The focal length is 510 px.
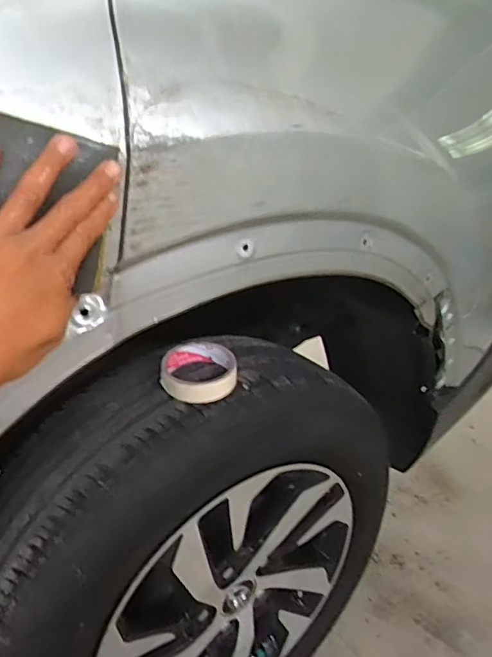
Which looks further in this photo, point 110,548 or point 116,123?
point 110,548

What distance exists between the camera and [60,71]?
34.8 centimetres

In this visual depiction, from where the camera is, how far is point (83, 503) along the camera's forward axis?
1.664ft

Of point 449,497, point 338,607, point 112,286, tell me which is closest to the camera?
point 112,286

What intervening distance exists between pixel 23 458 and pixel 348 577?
577 mm

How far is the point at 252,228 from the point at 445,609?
0.971 m

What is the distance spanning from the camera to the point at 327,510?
0.766 m

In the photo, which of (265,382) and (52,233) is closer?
(52,233)

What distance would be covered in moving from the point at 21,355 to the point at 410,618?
1035 millimetres

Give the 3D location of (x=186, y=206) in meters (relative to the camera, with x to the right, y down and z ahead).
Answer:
(-0.049, -0.099, 0.415)

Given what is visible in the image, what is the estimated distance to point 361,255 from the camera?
22.99 inches

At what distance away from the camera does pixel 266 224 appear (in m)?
0.477

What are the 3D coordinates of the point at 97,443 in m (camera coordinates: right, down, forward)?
(-0.158, 0.122, 0.541)

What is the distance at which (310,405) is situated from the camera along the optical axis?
654 millimetres

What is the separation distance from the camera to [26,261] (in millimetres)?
320

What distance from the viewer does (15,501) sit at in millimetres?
539

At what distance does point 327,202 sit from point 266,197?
7.9 centimetres

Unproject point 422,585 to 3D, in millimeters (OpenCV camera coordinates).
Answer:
(379, 553, 1093)

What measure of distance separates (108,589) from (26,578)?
8.2 cm

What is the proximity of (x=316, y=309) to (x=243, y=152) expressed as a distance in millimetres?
559

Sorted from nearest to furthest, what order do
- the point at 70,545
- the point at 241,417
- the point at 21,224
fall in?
1. the point at 21,224
2. the point at 70,545
3. the point at 241,417

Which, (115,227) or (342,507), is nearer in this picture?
(115,227)

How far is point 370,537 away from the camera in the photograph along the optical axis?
85.3 cm
